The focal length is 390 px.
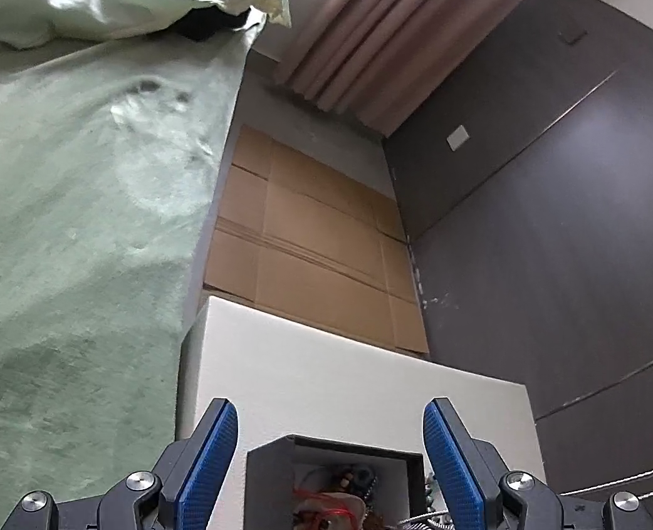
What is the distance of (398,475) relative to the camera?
22.8 centimetres

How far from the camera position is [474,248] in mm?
1090

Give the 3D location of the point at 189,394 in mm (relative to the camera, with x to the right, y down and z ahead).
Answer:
(-89, 82, 229)

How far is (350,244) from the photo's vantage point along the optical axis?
118.0 cm

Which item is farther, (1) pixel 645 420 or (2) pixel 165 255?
(1) pixel 645 420

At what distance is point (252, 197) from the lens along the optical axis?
1056 millimetres

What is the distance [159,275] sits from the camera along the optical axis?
0.262 m

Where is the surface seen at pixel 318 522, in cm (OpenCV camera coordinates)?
(-0.5, 14.8, 18.7)

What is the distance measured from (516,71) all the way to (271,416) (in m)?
1.394

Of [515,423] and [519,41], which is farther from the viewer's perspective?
[519,41]

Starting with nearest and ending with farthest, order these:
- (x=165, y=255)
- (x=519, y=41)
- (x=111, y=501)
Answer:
(x=111, y=501)
(x=165, y=255)
(x=519, y=41)

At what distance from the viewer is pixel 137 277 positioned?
24.6 centimetres

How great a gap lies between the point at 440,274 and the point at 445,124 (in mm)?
631

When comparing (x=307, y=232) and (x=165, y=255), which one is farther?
(x=307, y=232)

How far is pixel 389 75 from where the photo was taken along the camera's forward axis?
1.449 m

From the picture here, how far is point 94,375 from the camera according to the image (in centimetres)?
19.2

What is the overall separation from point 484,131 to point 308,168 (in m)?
0.624

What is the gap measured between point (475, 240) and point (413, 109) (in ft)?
2.539

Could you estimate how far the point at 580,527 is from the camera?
56 millimetres

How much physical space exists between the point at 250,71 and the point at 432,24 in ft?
2.525

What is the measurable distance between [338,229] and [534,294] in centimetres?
60.7

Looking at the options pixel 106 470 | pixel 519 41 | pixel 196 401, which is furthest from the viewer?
pixel 519 41

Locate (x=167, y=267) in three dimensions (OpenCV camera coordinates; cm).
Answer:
(-11.8, 0.0, 26.9)
